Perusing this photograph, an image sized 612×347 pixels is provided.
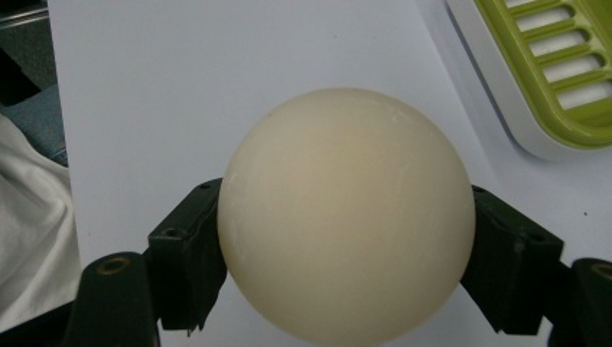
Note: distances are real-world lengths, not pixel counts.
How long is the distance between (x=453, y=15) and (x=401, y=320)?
0.187 meters

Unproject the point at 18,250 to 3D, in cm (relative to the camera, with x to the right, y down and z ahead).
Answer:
(-20.9, 5.6, 22.6)

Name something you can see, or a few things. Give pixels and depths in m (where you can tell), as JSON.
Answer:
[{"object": "green soap dish", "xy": [556, 80]}, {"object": "cream oval soap bar", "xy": [345, 217], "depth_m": 0.067}]

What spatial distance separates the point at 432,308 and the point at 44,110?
0.376 m

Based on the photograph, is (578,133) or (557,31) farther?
(557,31)

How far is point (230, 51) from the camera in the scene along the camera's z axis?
198 mm

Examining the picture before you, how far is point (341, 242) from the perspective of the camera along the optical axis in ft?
0.217

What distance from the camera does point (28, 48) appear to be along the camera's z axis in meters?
0.933

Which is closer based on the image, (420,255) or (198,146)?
(420,255)

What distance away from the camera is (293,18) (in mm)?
202

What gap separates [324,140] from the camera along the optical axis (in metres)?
0.071

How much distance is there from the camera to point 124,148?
0.183 m

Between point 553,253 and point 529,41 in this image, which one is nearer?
point 553,253

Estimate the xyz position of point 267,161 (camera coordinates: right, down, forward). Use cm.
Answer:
(-0.9, -0.3, 7.3)

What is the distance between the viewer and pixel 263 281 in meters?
0.069

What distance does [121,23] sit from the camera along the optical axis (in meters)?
0.206

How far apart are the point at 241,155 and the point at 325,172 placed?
2.2 centimetres

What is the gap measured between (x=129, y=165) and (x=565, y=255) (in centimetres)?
24.0
